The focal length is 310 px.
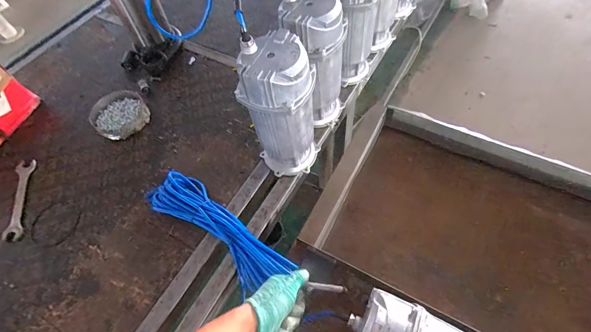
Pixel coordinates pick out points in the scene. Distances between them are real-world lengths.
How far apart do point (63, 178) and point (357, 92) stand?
809 millimetres

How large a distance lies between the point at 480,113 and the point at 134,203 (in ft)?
6.134

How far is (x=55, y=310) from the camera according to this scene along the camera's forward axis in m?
0.619

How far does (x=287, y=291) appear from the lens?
1.632ft

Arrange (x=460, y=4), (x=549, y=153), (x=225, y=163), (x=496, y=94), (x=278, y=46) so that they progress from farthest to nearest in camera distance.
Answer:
(x=460, y=4), (x=496, y=94), (x=549, y=153), (x=225, y=163), (x=278, y=46)

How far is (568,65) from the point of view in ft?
6.372

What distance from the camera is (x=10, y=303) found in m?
0.642

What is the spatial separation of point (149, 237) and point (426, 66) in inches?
74.36

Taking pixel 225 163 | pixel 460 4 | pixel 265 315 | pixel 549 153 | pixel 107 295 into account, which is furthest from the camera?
pixel 460 4

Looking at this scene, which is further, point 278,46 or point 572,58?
point 572,58

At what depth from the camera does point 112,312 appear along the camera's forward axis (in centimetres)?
60.6

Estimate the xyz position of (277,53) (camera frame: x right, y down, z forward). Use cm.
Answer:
(-3.0, -18.6, 51.4)

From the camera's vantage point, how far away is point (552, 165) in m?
0.723

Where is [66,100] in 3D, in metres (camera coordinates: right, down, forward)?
(-0.675, -0.192, 0.916)

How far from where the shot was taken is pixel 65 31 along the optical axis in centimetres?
114.7

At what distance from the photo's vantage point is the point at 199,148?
79.3 centimetres

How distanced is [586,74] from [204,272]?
256.5cm

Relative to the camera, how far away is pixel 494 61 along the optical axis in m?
1.935

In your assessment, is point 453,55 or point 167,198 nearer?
point 167,198

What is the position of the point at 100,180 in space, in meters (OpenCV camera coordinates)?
(-0.484, 0.036, 0.774)

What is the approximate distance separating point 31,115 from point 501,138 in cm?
211.8

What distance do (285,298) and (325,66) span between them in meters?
0.440
